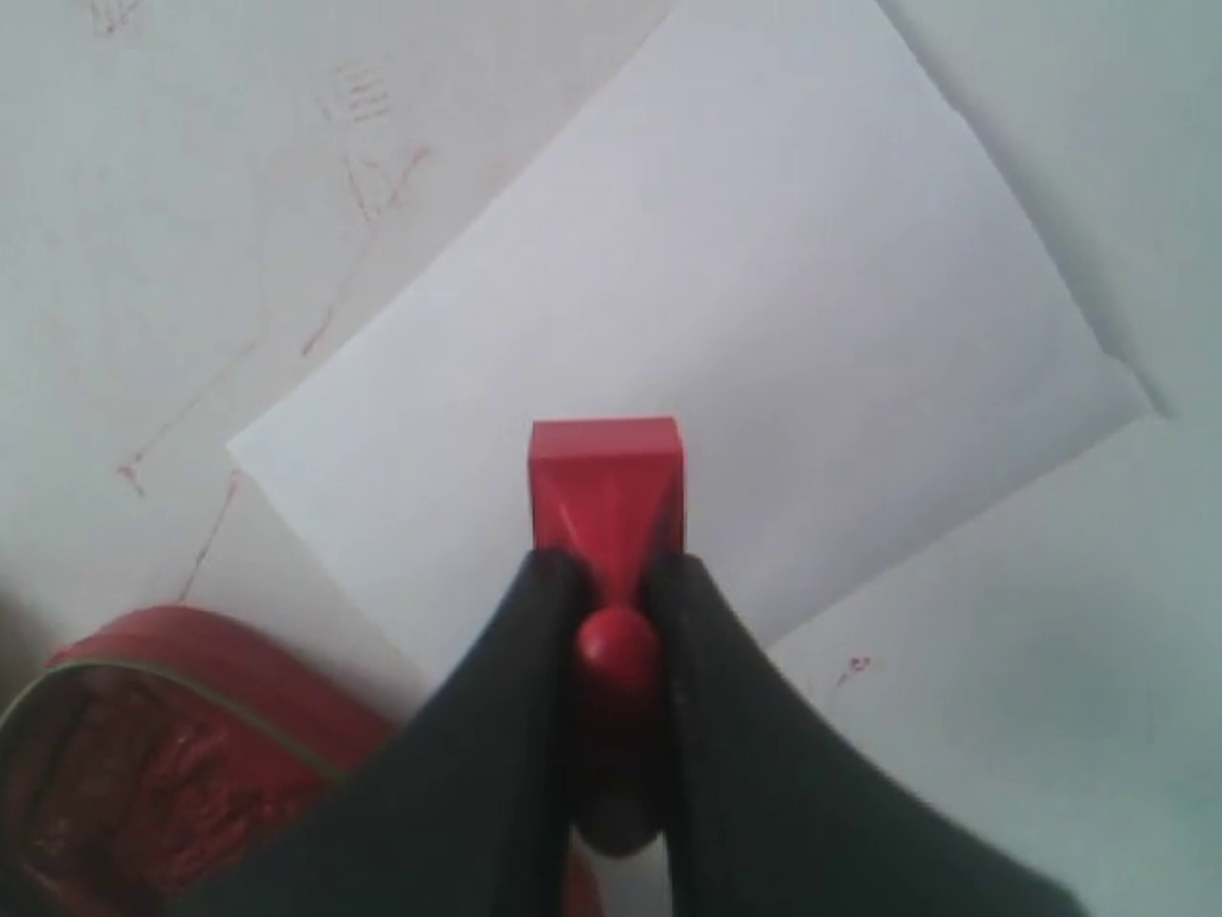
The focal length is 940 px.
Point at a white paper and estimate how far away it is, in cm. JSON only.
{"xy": [764, 306], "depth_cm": 17.2}
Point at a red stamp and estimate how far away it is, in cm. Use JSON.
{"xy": [606, 490], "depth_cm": 11.2}
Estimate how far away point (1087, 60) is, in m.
0.163
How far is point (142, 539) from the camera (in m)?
0.186
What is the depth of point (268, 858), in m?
0.062
